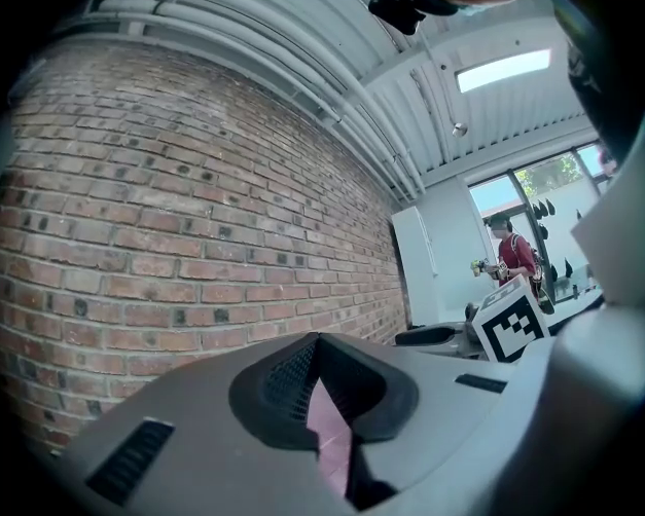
- Report the depth value at the spot at column 349, row 264. Give it in meters. Just the number.
= 0.840
- I want to know how far the spot at column 441, row 217 is from the spot at column 446, row 174. Give it in meters. Just the number.
= 0.787
- Compare the depth of the spot at column 319, row 220 and the brick wall @ column 200, row 197. Which is farther?
= spot at column 319, row 220
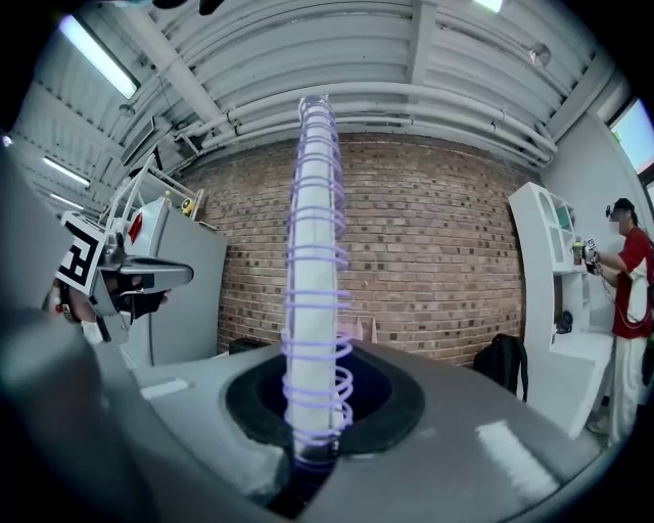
- Report the depth value at the spot at column 255, row 168. Give it in meters. Just the number.
= 1.240
- I want to know how far the spot at column 407, row 230 is from the spot at column 320, row 310. Give it in meters. Just the number.
= 1.022
- Compare the depth of the spot at column 407, row 230 and the spot at column 320, row 310. Which is farther?
= spot at column 407, row 230
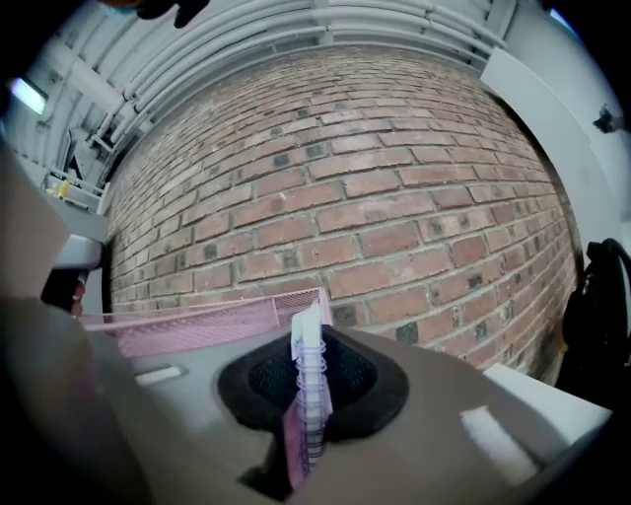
- Report the depth value at the spot at column 363, row 307. Give it in meters. Just the number.
= 0.237
- I want to know how far the spot at column 397, row 140 is from the spot at column 293, row 146. Give it in meters. Just the number.
= 0.257
- Compare the depth of the spot at column 397, row 140 and the spot at column 413, row 273. Which is farther?
= spot at column 397, row 140
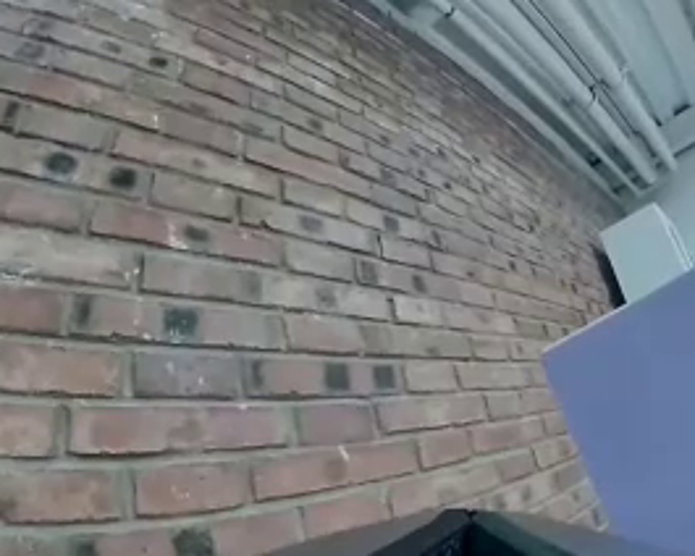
- Report the depth value at the spot at column 554, row 59. Give it in meters. Just the number.
= 1.337
- I want to know how far the spot at column 554, row 59 is from the spot at column 434, row 292. Give it in meters. Just the number.
= 1.266
- Compare the depth of the spot at column 434, row 292 and the spot at column 554, row 213. Which is farther?
= spot at column 554, row 213
